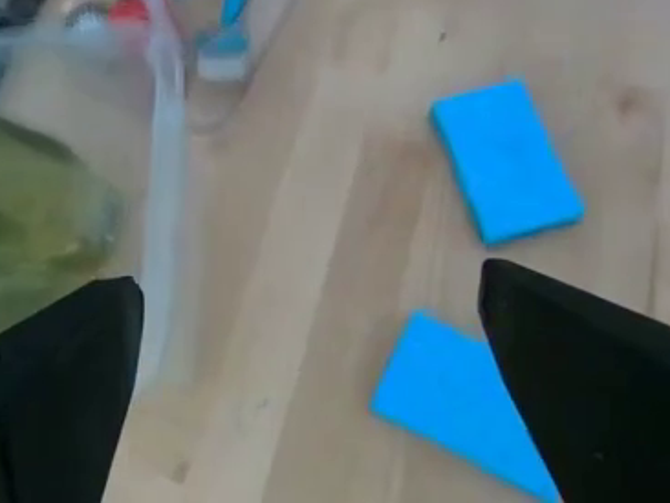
> To tow the blue sponge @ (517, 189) further from the centre of the photo, which side of it should the rope be tied to, right or left?
right
> If a tag for the gripper must sit beside it facing away from the blue sponge, should it go on the gripper's left or right side?
left
